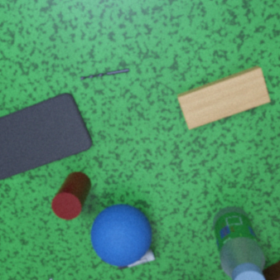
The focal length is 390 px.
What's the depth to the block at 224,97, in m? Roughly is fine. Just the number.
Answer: 0.42
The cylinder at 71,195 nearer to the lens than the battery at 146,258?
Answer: Yep.
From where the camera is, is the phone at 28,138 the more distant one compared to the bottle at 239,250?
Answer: Yep.
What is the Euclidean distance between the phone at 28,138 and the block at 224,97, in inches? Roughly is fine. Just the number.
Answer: 9
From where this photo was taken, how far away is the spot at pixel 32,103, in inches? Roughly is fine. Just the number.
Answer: 18
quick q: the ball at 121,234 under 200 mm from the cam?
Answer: Nope.
